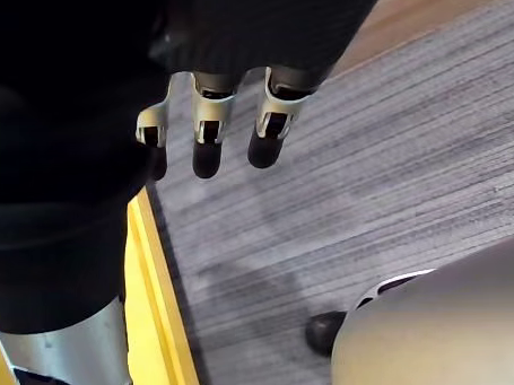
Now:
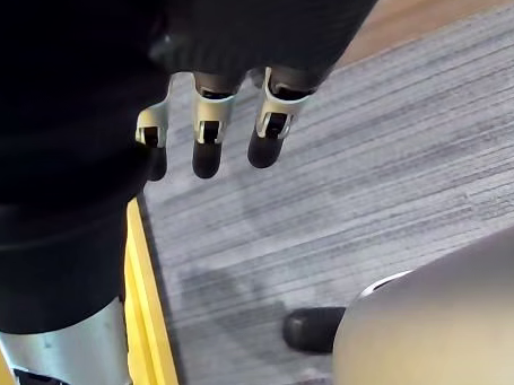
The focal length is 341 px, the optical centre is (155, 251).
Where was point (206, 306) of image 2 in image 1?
[227, 313]
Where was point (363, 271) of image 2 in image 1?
[389, 273]
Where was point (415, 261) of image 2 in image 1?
[444, 260]
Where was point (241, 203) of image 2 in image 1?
[259, 208]
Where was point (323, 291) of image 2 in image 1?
[349, 295]
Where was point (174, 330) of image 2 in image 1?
[197, 338]
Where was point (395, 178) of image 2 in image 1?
[419, 175]
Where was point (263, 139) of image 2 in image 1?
on the gripper
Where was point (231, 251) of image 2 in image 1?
[250, 257]
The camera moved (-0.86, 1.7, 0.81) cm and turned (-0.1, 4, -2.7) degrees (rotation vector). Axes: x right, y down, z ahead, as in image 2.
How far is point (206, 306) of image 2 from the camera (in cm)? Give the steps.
In image 1: (227, 313)
Lens distortion: small
Without the rotation = (227, 313) rotated by (0.1, -4, 2.7) degrees = (200, 314)
Shift in y = 314 − 306 = 8 px, too small to triangulate
Depth by eye ≈ 62.9 cm
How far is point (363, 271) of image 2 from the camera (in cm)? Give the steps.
In image 1: (389, 273)
Lens distortion: small
Without the rotation = (389, 273) rotated by (0.1, -4, 2.7) degrees = (354, 281)
Shift in y = 281 − 271 = 10 px
Pixels from centre = 281 − 251 = 30 px
Depth = (focal length × move down − pixels from centre × move ahead) ÷ shift = (341 × 1.7 − 30 × 0.81) ÷ 10 = (579.7 − 24.3) ÷ 10 = 555.4 ÷ 10 = 55.5 cm
